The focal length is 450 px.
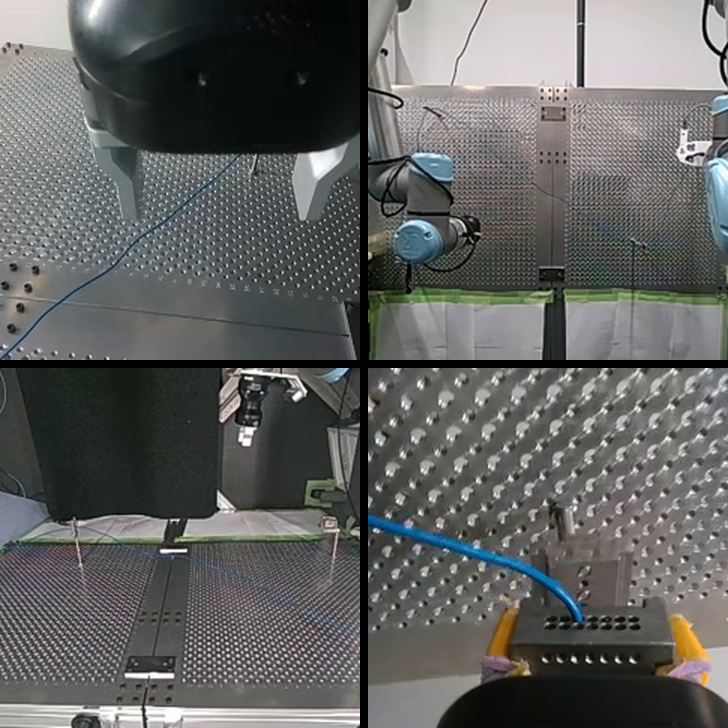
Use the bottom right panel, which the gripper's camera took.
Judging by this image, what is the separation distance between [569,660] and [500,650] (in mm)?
18

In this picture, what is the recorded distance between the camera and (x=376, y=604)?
347 millimetres

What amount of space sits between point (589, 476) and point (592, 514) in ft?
0.10

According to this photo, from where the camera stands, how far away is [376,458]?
0.28 m

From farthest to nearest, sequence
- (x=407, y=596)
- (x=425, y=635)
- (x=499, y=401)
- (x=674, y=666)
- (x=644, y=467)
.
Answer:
(x=425, y=635), (x=407, y=596), (x=644, y=467), (x=499, y=401), (x=674, y=666)

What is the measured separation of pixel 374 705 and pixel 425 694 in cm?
5.0

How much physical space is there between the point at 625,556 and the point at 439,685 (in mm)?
293

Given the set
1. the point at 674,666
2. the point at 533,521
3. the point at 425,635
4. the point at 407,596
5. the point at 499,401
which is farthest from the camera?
the point at 425,635

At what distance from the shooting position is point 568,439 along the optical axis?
27.7cm

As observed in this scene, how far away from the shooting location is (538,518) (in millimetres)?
308

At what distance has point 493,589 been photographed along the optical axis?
0.34m

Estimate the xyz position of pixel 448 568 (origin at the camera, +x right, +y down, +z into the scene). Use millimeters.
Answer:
(-71, 15, 330)

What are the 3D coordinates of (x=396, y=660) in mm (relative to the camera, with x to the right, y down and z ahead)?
(-125, 94, 384)

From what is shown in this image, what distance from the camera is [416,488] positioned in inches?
11.47

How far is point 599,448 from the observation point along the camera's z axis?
0.920 feet

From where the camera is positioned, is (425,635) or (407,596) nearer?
(407,596)

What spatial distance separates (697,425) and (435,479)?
0.543ft

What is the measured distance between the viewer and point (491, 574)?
335 millimetres

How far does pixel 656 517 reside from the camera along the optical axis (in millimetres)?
312

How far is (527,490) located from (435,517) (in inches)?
2.52

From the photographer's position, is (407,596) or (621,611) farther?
(407,596)

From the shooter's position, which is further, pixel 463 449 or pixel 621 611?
pixel 463 449

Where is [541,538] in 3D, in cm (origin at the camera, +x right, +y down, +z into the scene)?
(-0.5, -0.7, 31.8)
